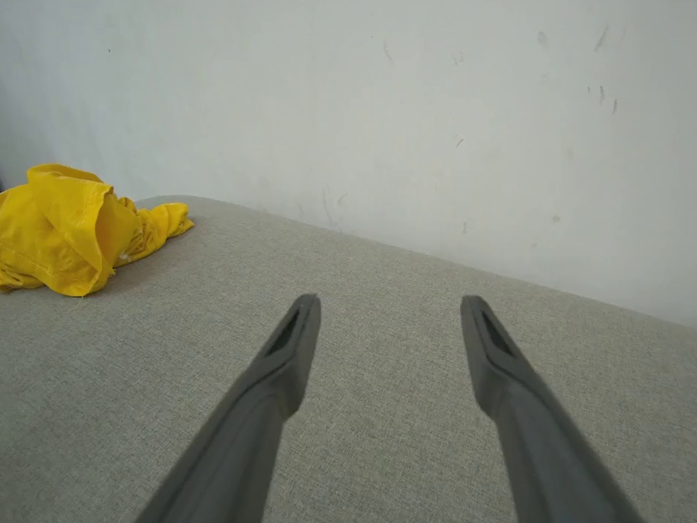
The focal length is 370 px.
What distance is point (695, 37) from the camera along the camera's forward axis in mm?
323

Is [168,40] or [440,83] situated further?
[168,40]

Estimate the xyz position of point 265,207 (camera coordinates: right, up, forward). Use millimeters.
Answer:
(-168, 111, 779)

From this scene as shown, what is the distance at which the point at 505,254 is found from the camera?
54.7 centimetres

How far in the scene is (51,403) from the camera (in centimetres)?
28.2

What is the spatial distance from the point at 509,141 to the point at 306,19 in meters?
0.35

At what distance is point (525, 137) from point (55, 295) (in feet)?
1.83

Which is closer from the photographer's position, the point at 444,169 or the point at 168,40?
the point at 444,169

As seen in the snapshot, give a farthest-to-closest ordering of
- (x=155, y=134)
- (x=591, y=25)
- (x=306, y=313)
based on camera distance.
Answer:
(x=155, y=134) > (x=591, y=25) > (x=306, y=313)

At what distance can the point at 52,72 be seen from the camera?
0.95 m

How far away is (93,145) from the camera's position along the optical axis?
100.6 centimetres

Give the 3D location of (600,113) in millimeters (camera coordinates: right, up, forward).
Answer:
(298, 177, 400)

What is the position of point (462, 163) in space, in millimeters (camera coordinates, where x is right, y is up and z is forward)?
(164, 143, 519)

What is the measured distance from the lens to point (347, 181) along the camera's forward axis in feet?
2.11

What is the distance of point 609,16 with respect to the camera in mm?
355

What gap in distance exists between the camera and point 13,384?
11.78 inches

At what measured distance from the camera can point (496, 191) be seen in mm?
511

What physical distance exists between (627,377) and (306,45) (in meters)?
0.59

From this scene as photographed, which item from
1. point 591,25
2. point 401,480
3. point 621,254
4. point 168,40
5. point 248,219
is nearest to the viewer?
point 401,480

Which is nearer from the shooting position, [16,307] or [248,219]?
[16,307]

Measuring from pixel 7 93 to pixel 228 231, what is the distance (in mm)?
1117

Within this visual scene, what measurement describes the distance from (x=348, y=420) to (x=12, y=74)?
137.5cm

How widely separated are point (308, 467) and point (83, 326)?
0.812 feet
